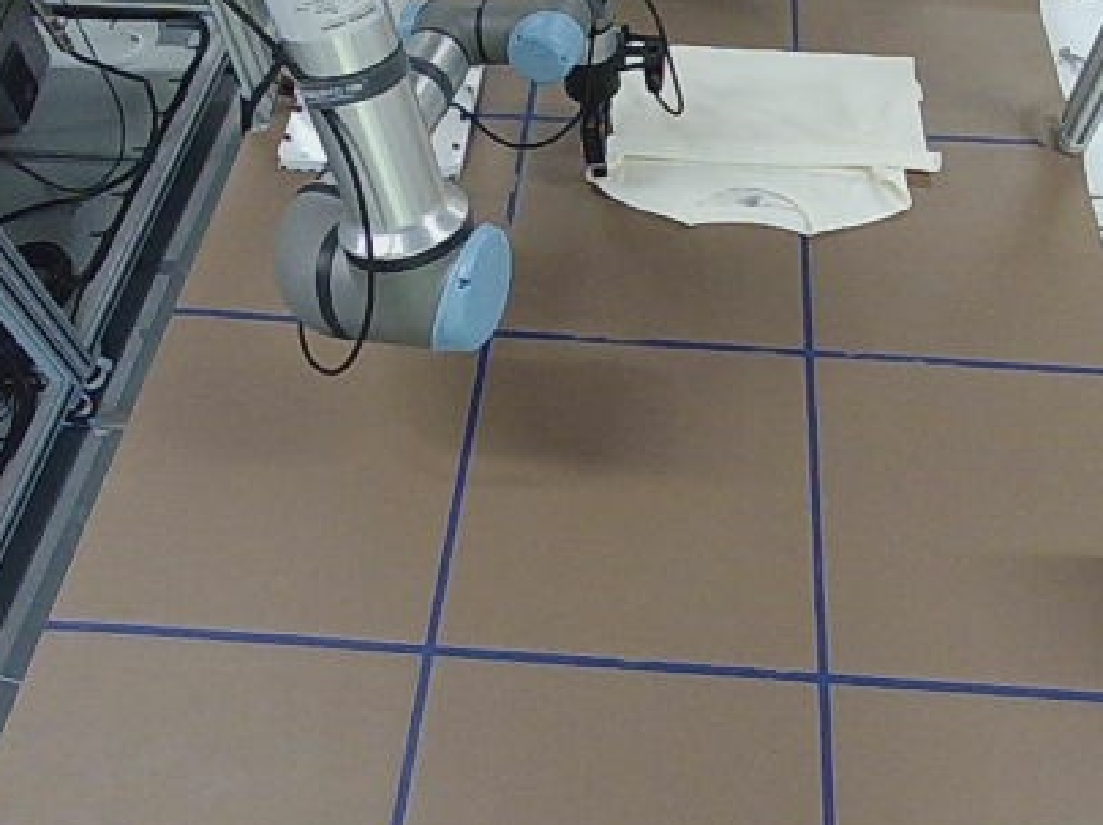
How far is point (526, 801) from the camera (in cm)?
93.9
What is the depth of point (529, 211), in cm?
137.3
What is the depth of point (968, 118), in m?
1.487
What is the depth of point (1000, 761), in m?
0.961
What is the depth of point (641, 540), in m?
1.091
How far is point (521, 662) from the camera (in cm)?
101.5
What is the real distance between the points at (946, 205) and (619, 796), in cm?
89.0
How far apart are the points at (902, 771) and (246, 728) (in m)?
0.633
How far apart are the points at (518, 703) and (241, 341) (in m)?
0.576
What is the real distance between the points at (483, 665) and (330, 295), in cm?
40.2
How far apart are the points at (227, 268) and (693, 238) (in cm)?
61.1
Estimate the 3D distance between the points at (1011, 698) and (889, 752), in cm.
14.0
